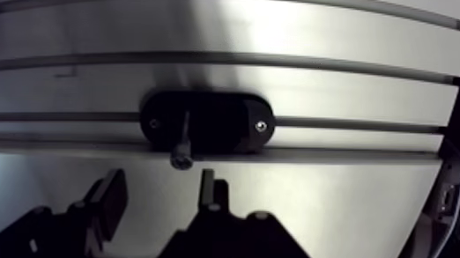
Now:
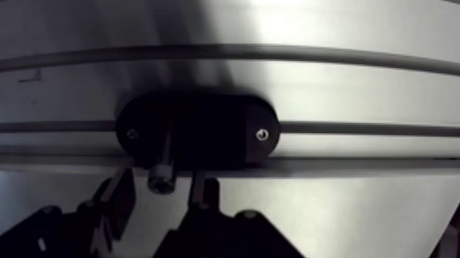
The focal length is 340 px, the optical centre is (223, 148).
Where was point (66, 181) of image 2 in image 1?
[91, 165]
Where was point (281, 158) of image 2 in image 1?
[275, 147]
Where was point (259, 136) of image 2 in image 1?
[258, 127]
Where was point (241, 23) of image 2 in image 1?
[247, 36]
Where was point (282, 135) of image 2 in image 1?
[276, 128]
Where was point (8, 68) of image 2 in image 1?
[45, 64]
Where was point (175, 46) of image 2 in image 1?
[193, 52]
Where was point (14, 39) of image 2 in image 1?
[54, 39]
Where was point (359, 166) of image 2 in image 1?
[340, 156]
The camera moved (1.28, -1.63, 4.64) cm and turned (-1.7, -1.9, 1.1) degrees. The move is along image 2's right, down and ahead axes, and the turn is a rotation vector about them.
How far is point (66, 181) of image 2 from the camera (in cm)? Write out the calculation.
In image 1: (91, 165)
Lens distortion: too large to triangulate
Depth ≈ 23.2 cm
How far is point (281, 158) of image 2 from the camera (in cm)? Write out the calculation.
In image 1: (275, 147)
Lens distortion: small
Corrected for the turn = (275, 147) rotated by (1.7, 1.9, -1.1) degrees = (287, 136)
Parallax in y = 136 − 158 = -22 px
Pixels from centre = 136 − 148 = -12 px
Depth = (focal length × move down − pixels from centre × move ahead) / parallax = (340 × (-1.63) − (-12) × 4.64) / (-22) = (-554.2 − (-55.68)) / (-22) = -498.52 / (-22) = 22.7 cm
